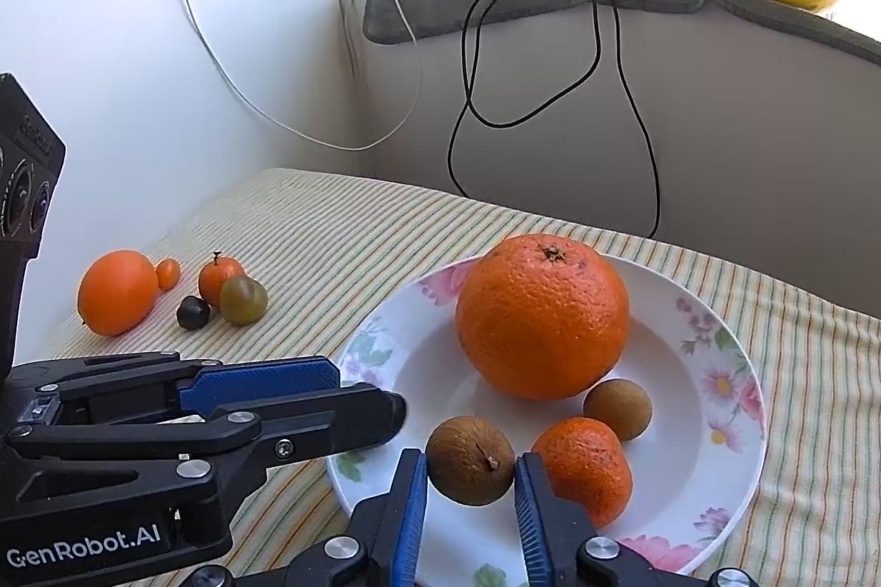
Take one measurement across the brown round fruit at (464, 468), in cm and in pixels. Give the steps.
Physical size: about 2.4 cm
Edges: (447, 497), (492, 425)
Apparent size = sqrt((492 - 447)^2 + (497 - 425)^2) = 85 px
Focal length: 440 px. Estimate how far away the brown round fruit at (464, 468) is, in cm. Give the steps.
Depth = focal length * physical size / apparent size = 440 * 2.4 / 85 = 12.4 cm
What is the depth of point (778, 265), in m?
0.388
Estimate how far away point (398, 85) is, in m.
0.500
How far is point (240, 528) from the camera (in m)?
0.163
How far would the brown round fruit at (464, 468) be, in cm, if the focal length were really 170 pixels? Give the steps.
Depth = focal length * physical size / apparent size = 170 * 2.4 / 85 = 4.8 cm
